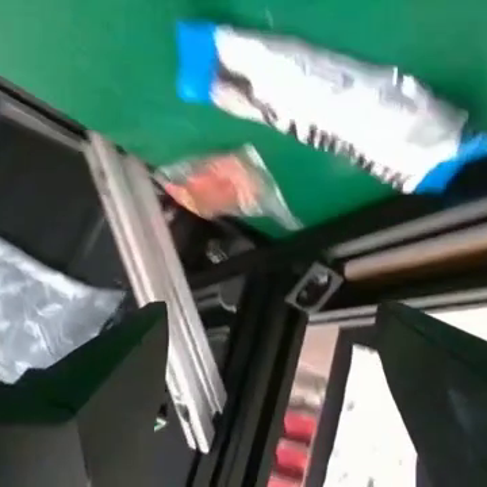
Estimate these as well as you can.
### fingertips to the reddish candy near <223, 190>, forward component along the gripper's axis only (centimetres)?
approximately 11.3cm

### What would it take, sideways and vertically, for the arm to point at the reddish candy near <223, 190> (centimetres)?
left: 1.8cm and up: 0.6cm

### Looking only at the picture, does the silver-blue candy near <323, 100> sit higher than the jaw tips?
yes

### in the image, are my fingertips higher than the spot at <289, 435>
yes

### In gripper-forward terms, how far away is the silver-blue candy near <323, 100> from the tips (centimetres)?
approximately 4.1cm

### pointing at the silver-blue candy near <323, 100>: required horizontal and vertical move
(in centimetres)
right: 1.5cm and up: 5.0cm

